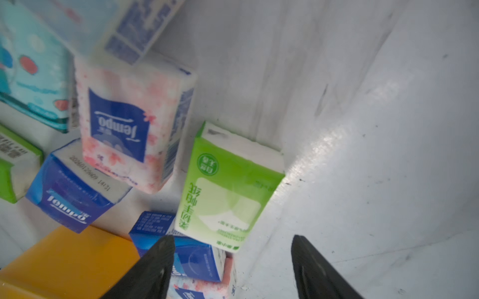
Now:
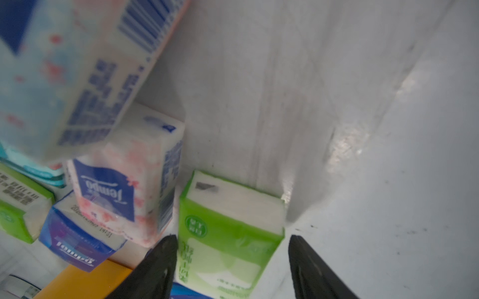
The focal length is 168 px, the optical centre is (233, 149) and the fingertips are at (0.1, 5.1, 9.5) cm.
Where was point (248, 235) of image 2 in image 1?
[254, 172]
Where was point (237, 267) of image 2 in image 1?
[239, 206]
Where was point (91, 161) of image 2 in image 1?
[109, 94]
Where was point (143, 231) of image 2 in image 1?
[151, 173]
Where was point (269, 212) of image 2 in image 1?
[272, 157]
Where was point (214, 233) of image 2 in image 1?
[224, 170]
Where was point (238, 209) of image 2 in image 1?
[244, 152]
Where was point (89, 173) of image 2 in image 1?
[105, 107]
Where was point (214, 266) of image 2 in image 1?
[218, 206]
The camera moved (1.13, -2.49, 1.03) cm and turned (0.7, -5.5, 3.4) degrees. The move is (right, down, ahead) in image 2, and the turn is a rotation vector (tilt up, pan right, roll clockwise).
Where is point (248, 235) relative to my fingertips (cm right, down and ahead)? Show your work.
Match in image 1: (254, 172)
Lens distortion: small
Without the rotation = (254, 172) rotated by (-0.7, 5.5, -3.4) degrees = (272, 173)
Shift in y = 173 - 235 = -62 px
Pixels from centre = 173 - 149 = 24 px
Depth = (focal length * move down - pixels from centre * move ahead) / shift = (168 * (-2.49) - 24 * 1.03) / (-62) = (-418.32 - 24.72) / (-62) = -443.04 / (-62) = 7.1 cm
Right of the camera ~ 0.6 cm
Down from the camera ~ 3.4 cm
From the fingertips = (right, down, depth) - fingertips = (0.6, 3.4, 7.1) - (0.1, 5.1, 9.5) = (0.5, -1.7, -2.4) cm
Is that point where the fingertips would close? no
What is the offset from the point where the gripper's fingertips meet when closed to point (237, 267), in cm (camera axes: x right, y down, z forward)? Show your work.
Match in image 1: (239, 206)
Lens distortion: small
Without the rotation = (239, 206) rotated by (-0.7, 5.5, -3.4) degrees = (259, 208)
Shift in y = 208 - 267 = -59 px
Pixels from centre = 208 - 149 = 59 px
Depth = (focal length * move down - pixels from centre * move ahead) / shift = (168 * (-2.49) - 59 * 1.03) / (-59) = (-418.32 - 60.77) / (-59) = -479.09 / (-59) = 8.1 cm
Right of the camera ~ 0.2 cm
Down from the camera ~ 5.3 cm
From the fingertips = (right, down, depth) - fingertips = (0.2, 5.3, 8.1) - (0.1, 5.1, 9.5) = (0.1, 0.2, -1.4) cm
Is that point where the fingertips would close? yes
